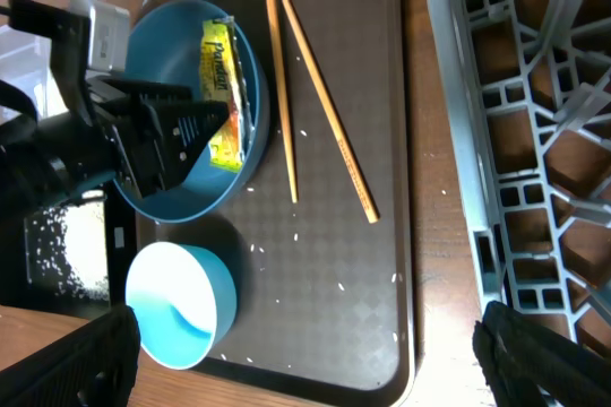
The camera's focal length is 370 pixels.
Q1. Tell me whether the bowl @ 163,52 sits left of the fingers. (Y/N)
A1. Y.

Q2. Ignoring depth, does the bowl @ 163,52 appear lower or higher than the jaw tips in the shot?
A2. Higher.

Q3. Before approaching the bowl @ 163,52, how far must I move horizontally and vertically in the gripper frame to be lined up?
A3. 14.2 cm left / 5.5 cm up.

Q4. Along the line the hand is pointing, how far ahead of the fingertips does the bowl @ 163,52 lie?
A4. 32.5 cm.

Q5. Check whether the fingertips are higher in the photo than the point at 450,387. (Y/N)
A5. Y.

